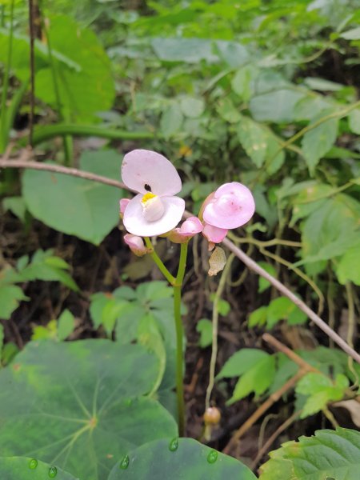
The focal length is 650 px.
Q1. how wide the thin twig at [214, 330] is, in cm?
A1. 0.3 centimetres

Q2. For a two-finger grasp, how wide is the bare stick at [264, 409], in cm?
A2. 0.5 centimetres

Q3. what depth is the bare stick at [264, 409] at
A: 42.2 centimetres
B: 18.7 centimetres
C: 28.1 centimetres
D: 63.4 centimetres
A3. A

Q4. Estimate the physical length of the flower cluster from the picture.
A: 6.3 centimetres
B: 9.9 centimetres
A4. A

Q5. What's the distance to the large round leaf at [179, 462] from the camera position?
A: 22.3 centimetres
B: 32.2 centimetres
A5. B

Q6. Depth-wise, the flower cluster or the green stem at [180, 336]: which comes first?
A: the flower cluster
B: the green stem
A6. A

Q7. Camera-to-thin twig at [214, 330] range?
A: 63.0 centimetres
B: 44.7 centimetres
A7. B

